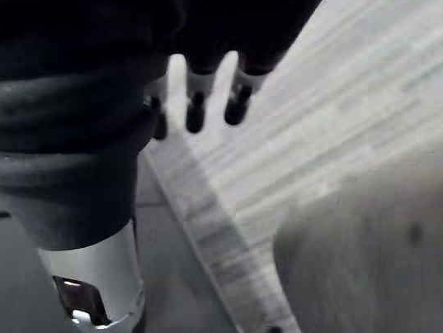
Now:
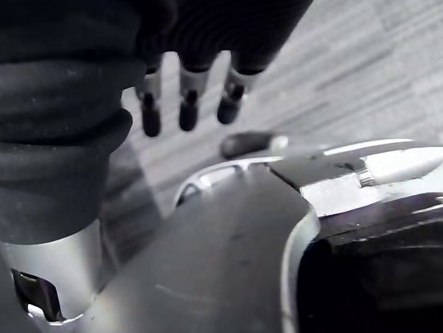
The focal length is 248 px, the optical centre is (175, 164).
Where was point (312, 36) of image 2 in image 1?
[388, 38]
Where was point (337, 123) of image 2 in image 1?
[436, 121]
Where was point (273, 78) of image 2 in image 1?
[351, 84]
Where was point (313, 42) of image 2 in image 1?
[390, 43]
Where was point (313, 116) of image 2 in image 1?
[405, 117]
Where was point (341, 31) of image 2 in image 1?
[421, 28]
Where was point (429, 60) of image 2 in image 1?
out of view
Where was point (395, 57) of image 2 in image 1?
out of view
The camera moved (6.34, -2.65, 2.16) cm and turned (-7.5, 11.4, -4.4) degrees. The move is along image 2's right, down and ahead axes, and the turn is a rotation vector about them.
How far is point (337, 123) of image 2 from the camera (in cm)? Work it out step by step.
In image 1: (436, 121)
Lens distortion: too large to triangulate
Depth by eye ≈ 49.5 cm
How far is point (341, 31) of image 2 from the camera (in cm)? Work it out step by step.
In image 1: (421, 28)
Lens distortion: too large to triangulate
Depth by eye ≈ 49.3 cm
